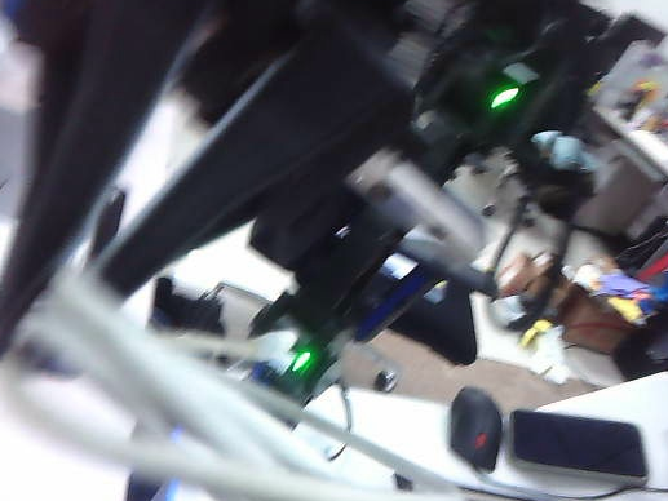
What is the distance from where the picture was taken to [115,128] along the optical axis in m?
0.094

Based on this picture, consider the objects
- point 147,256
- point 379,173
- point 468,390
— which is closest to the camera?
point 147,256

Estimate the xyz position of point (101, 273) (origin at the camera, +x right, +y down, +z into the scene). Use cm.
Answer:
(-3.3, 0.3, 8.6)

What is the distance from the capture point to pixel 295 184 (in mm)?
145

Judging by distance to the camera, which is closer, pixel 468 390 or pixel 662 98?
pixel 468 390

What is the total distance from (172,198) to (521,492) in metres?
0.649

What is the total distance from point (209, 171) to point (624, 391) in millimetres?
843

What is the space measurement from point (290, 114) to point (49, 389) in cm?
47.5

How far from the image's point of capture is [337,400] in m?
0.634

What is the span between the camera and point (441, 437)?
2.180 feet

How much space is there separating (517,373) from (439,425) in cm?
173.0

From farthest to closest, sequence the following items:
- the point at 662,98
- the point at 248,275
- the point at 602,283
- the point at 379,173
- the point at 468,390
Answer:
the point at 662,98, the point at 602,283, the point at 248,275, the point at 468,390, the point at 379,173

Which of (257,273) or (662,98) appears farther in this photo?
(662,98)

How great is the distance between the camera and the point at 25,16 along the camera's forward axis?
0.424 ft

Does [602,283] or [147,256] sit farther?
[602,283]

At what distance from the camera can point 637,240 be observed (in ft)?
10.943

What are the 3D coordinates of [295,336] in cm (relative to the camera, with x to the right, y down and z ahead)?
(-3.3, 7.4, 50.5)

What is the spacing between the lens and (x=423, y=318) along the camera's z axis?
1.341 m

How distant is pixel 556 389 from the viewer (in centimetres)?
231.9

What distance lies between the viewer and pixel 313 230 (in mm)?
1317

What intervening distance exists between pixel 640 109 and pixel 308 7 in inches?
157.31

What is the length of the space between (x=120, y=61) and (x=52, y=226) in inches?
1.18

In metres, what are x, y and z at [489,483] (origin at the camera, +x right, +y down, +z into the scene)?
(0.169, 0.255, 0.633)
